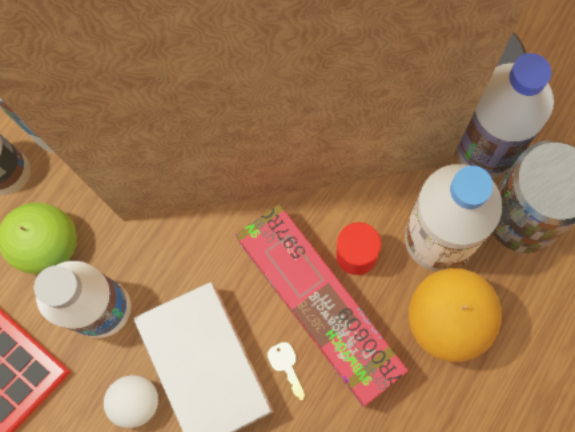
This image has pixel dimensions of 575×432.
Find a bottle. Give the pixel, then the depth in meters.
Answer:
(81, 299), 0.581 meters

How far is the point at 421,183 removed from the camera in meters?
0.693

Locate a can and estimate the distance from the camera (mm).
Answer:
(546, 195), 570 mm

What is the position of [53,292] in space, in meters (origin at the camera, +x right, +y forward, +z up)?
(-0.169, 0.566, -0.057)

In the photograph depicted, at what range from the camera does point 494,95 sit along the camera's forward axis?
575 millimetres

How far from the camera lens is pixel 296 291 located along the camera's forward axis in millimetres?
634

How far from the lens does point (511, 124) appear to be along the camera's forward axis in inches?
22.69

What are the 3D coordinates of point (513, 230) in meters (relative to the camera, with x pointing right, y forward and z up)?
(0.198, 0.621, -0.012)

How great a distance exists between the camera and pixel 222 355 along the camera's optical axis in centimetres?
62.3

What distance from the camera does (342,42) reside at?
1.427 feet

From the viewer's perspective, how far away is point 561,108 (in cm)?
70.7

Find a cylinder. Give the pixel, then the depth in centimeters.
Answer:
[358,248], 63.0 centimeters

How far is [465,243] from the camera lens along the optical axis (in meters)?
0.561
